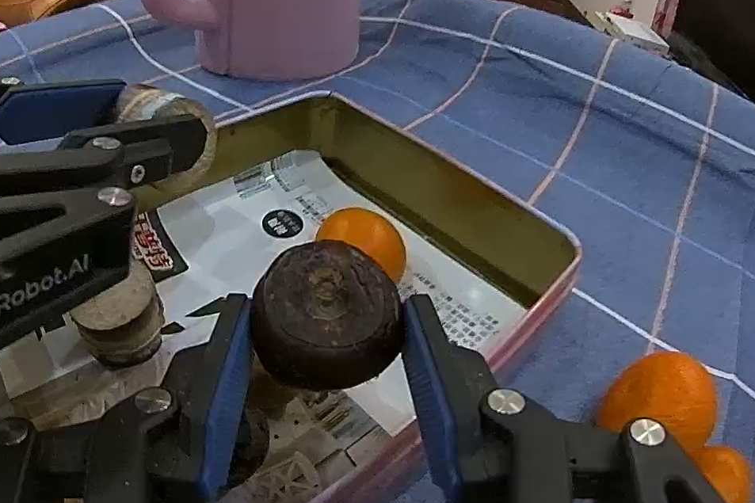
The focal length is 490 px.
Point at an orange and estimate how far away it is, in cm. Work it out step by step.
Location: (360, 228)
Opposite edges: (328, 216), (405, 258)
Apparent size = √((405 - 328)² + (258 - 216)²) = 88 px
Physical size ≈ 3.4 cm
Distance = focal length · physical size / apparent size = 490 · 3.4 / 88 = 18.9 cm
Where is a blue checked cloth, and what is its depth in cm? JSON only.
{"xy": [734, 245], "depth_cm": 21.8}
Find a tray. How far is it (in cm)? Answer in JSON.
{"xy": [483, 228], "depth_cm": 19.3}
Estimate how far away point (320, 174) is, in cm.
25.4
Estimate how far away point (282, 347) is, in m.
0.106
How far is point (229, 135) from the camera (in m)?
0.217
